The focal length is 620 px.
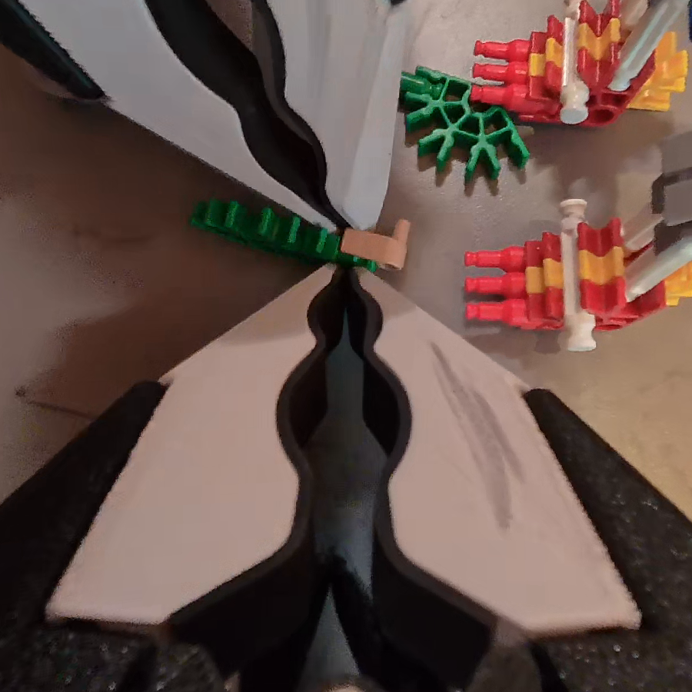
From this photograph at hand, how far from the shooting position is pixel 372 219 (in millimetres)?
144

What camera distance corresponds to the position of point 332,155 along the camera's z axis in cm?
12.0

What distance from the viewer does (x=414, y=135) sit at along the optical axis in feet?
0.53

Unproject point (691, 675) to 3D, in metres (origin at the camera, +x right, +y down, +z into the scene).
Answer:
(0.033, 0.031, 0.060)

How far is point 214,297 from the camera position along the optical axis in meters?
0.16

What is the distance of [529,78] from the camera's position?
148 millimetres

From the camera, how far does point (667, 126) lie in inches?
6.13

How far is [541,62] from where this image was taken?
0.486 feet

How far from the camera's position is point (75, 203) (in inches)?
6.56

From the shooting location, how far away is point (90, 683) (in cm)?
5.9
